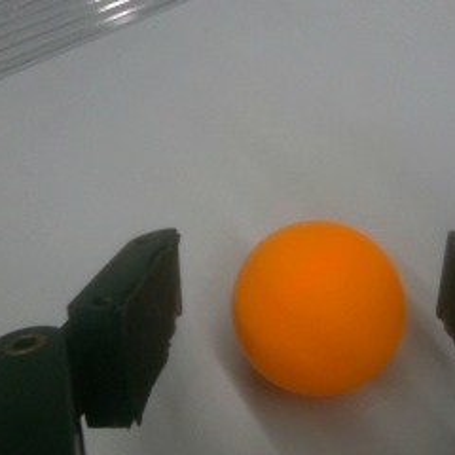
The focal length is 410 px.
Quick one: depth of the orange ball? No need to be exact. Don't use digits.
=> Nine centimetres
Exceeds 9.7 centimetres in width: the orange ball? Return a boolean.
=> False
